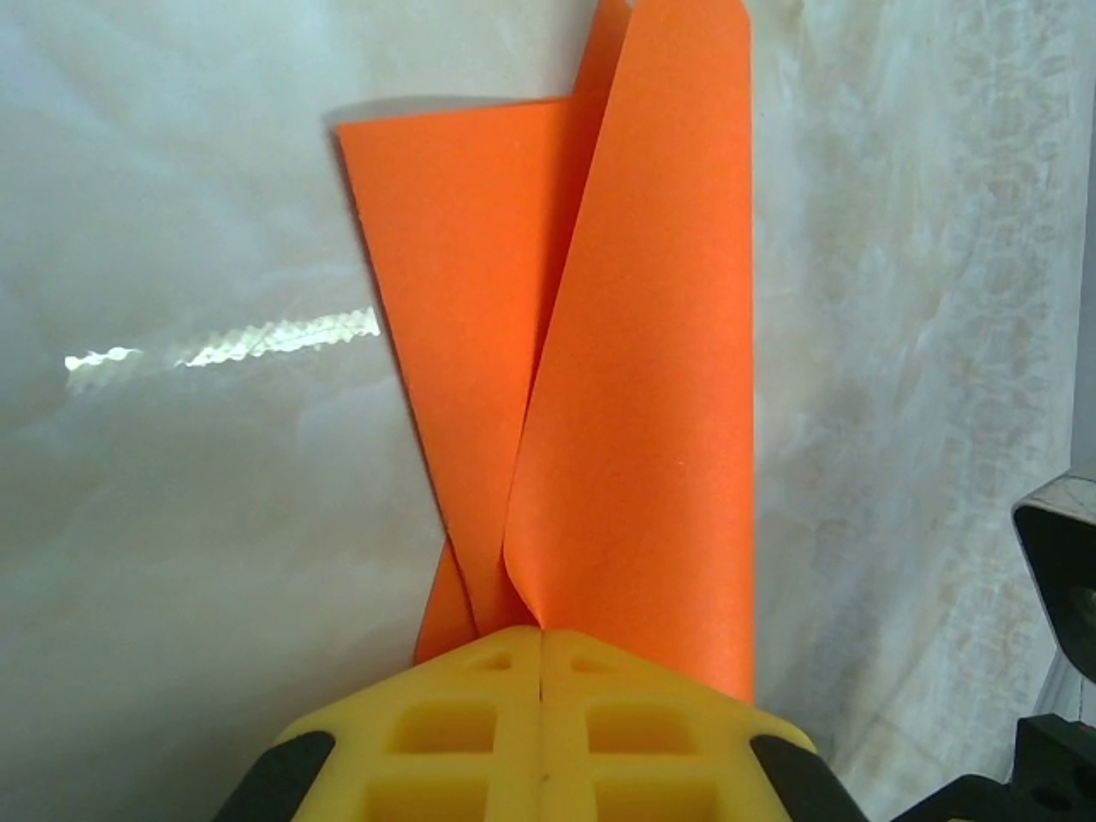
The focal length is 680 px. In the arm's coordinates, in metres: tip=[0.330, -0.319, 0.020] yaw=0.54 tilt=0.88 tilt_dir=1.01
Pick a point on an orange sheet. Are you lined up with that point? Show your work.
Orange sheet: pixel (557, 240)
Spot straight below the gripper: (523, 654)
Error right in the image ≈ 0.002 m
Error up in the image ≈ 0.057 m
Image right, in the arm's axes = (cos(yaw), sin(yaw)) = (cos(0.54), sin(0.54)) = (0.858, 0.514)
Image up, in the arm's axes = (-sin(yaw), cos(yaw)) = (-0.514, 0.858)
Move = error right × image right + error up × image up = 0.002 × (0.858, 0.514) + 0.057 × (-0.514, 0.858) = (-0.028, 0.050) m
Goal = tip + move = (0.330, -0.319) + (-0.028, 0.050) = (0.302, -0.269) m
Length of the move = √((-0.028)² + 0.050²) = 0.057 m
Lined up (within 0.02 m)? 0.057 ≥ 0.02, so no
